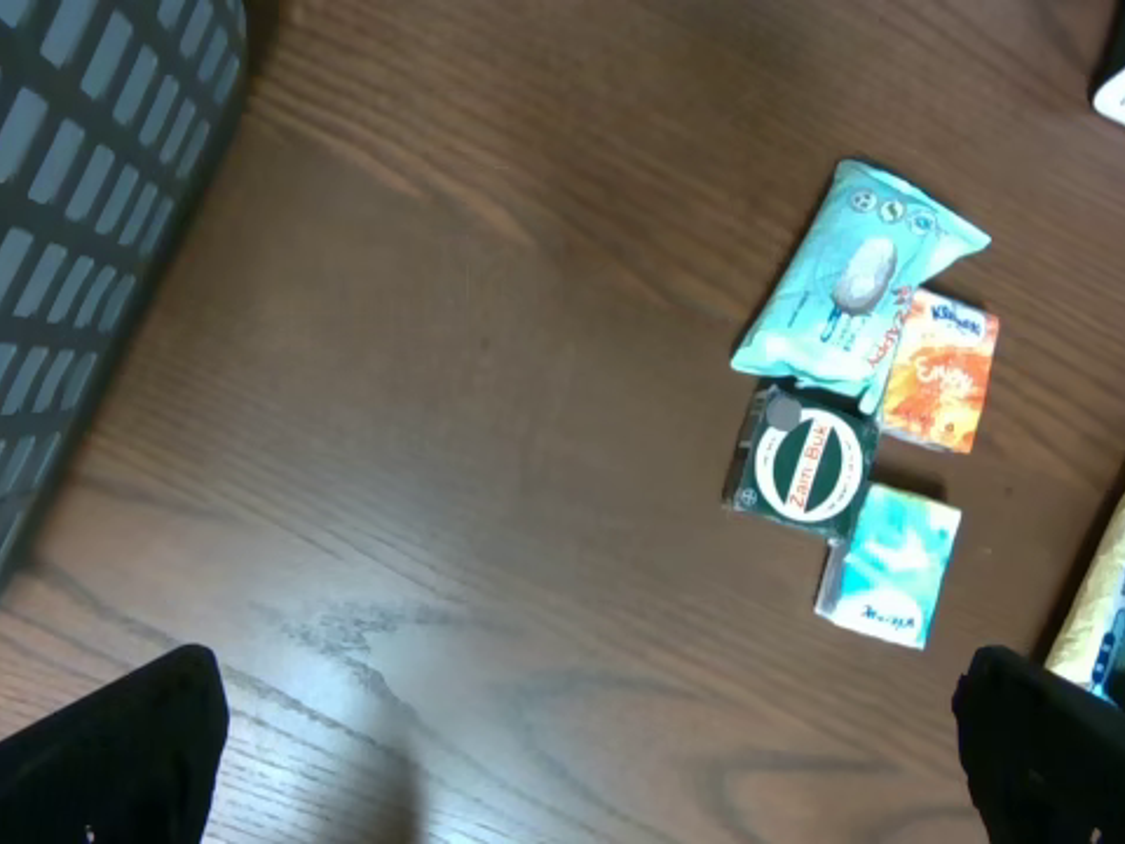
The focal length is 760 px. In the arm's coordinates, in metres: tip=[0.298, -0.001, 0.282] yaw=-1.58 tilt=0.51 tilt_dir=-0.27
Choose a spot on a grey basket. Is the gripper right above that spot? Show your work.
Grey basket: pixel (33, 116)
Where the gripper would land: (499, 509)
Gap right in the image ≈ -0.136 m
Gap up in the image ≈ 0.121 m
Image right, in the arm's axes = (cos(yaw), sin(yaw)) = (cos(-1.58), sin(-1.58)) = (-0.009, -1.000)
Image up, in the arm's axes = (-sin(yaw), cos(yaw)) = (1.000, -0.009)
Move = gap right × image right + gap up × image up = -0.136 × (-0.009, -1.000) + 0.121 × (1.000, -0.009) = (0.122, 0.135) m
Goal = tip + move = (0.298, -0.001) + (0.122, 0.135) = (0.420, 0.134) m
Length of the move = √(0.122² + 0.135²) = 0.182 m
Lined up (within 0.02 m)? 0.182 ≥ 0.02, so no
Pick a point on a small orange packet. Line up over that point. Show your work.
Small orange packet: pixel (945, 350)
Where the gripper would land: (499, 509)
Gap right in the image ≈ 0.219 m
Gap up in the image ≈ 0.083 m
Image right, in the arm's axes = (cos(yaw), sin(yaw)) = (cos(-1.58), sin(-1.58)) = (-0.009, -1.000)
Image up, in the arm's axes = (-sin(yaw), cos(yaw)) = (1.000, -0.009)
Move = gap right × image right + gap up × image up = 0.219 × (-0.009, -1.000) + 0.083 × (1.000, -0.009) = (0.081, -0.220) m
Goal = tip + move = (0.298, -0.001) + (0.081, -0.220) = (0.379, -0.221) m
Length of the move = √(0.081² + (-0.220)²) = 0.234 m
Lined up before the move (within 0.02 m)? 0.234 ≥ 0.02, so no
